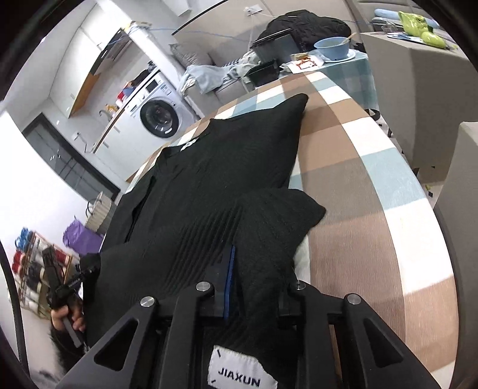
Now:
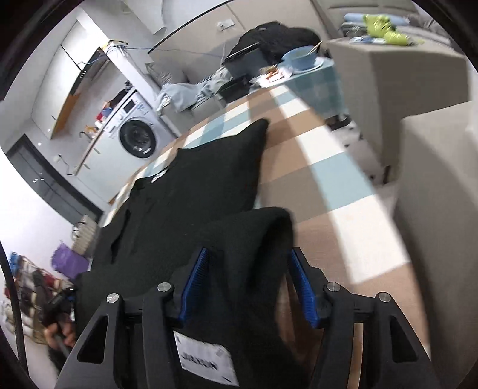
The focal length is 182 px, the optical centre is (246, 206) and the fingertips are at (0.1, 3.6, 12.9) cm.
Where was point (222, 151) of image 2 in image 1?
[258, 125]
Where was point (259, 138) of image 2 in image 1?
[297, 119]
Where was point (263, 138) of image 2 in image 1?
[300, 121]
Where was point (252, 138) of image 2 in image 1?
[290, 117]
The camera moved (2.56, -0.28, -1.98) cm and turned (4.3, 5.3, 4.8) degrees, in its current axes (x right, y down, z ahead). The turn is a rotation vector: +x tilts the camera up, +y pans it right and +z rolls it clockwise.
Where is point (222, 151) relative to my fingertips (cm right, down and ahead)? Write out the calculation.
Same point in image 1: (258, 125)
Lens distortion: too large to triangulate
Depth ≈ 26.3 cm
Right of the camera ≈ -3.6 cm
Down from the camera ≈ -8.3 cm
Offset = (right, down, depth) − fingertips = (-3.6, -8.3, 26.3) − (0.1, 3.6, 12.9) = (-3.7, -11.9, 13.4) cm
Is that point where the fingertips would close? no
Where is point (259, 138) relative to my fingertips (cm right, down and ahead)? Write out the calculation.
Same point in image 1: (297, 119)
Lens distortion: too large to triangulate
Depth ≈ 24.2 cm
Right of the camera ≈ 1.7 cm
Down from the camera ≈ -9.4 cm
Offset = (right, down, depth) − fingertips = (1.7, -9.4, 24.2) − (0.1, 3.6, 12.9) = (1.6, -13.0, 11.3) cm
Is that point where the fingertips would close? no
